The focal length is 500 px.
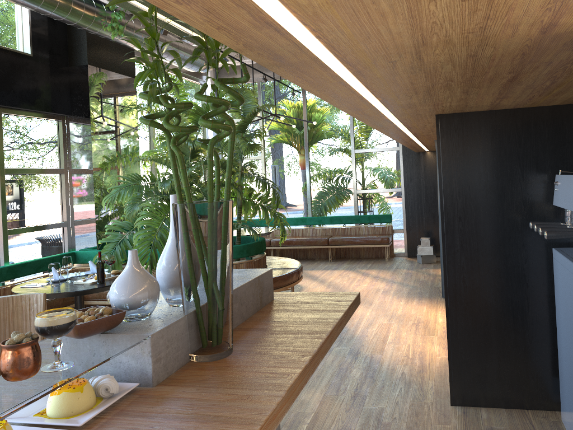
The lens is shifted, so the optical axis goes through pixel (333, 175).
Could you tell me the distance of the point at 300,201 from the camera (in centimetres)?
1032

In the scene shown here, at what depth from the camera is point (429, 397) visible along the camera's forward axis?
3600mm

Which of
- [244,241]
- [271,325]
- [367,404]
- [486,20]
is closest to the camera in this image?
[486,20]

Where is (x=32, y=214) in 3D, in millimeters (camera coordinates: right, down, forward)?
(-3685, 482, 6069)

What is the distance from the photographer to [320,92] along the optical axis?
7.62 ft

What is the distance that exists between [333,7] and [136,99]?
7.04m

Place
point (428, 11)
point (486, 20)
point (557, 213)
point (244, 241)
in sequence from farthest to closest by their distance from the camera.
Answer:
point (244, 241) > point (557, 213) > point (486, 20) > point (428, 11)

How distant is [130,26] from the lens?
20.7 ft

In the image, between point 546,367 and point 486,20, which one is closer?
point 486,20

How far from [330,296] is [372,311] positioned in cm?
373

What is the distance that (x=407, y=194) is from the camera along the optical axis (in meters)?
9.58

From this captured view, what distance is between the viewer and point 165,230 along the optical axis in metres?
6.15

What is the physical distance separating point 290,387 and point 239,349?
0.39 m

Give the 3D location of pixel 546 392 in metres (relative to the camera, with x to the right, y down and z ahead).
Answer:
(1.42, 1.45, 3.31)

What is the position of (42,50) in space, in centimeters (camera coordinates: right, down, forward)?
(-362, -155, 617)

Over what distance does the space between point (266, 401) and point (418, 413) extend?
2416mm

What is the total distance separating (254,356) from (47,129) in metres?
5.95

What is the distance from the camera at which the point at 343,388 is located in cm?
382

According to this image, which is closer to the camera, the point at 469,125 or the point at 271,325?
the point at 271,325

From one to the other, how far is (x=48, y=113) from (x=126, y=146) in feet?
3.79

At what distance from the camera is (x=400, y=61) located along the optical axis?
69.4 inches

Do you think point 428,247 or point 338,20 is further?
point 428,247

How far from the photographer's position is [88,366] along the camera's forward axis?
3.97 ft
